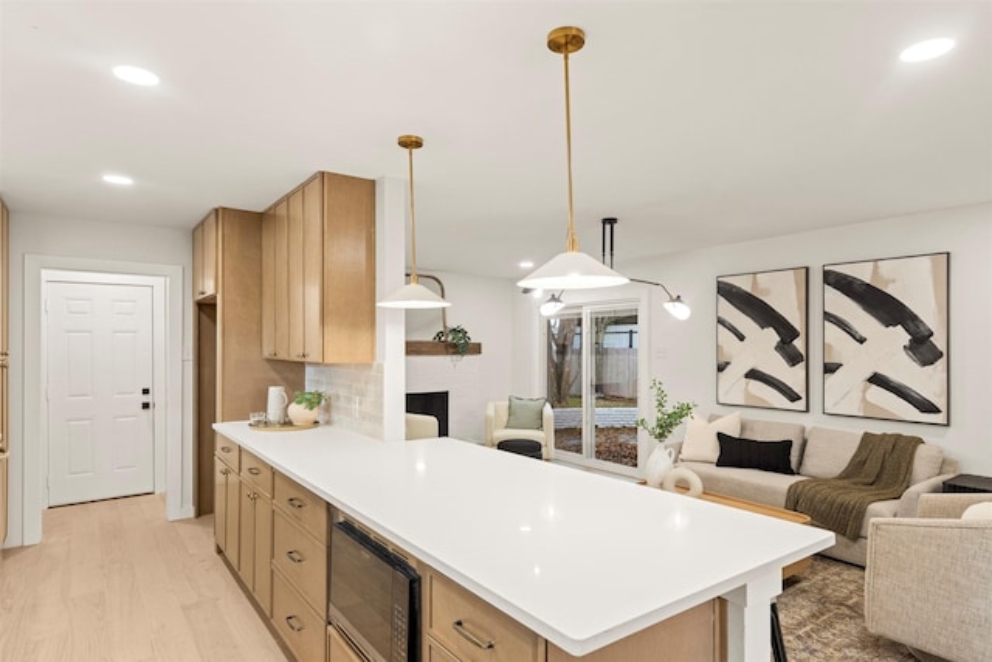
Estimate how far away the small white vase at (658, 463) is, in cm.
362.9
